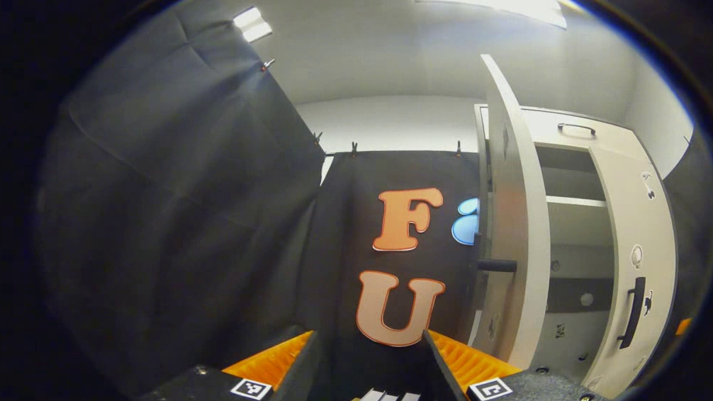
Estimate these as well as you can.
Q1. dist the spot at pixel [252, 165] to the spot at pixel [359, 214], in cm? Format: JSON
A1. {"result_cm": 48.0}

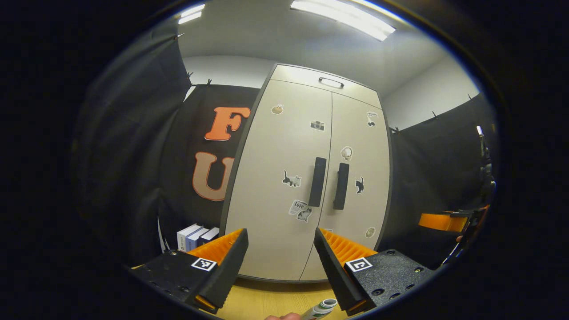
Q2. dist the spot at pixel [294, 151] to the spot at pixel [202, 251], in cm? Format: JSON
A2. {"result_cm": 34.0}

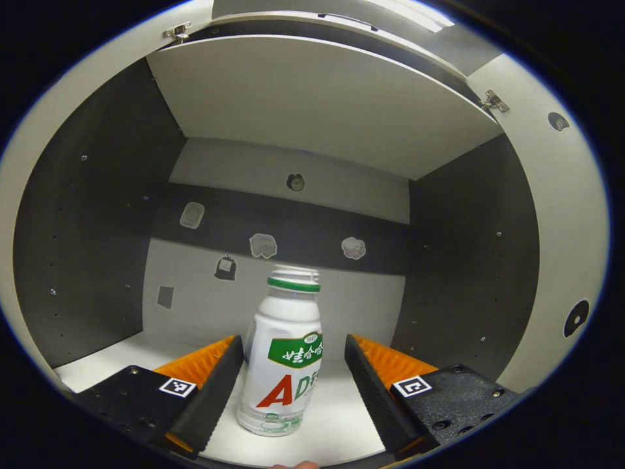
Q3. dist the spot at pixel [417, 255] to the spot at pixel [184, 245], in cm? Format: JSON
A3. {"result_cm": 41.1}

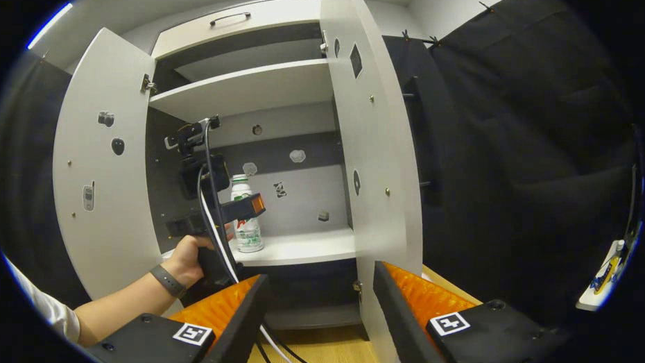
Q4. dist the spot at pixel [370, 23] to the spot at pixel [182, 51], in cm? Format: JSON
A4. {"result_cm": 49.7}

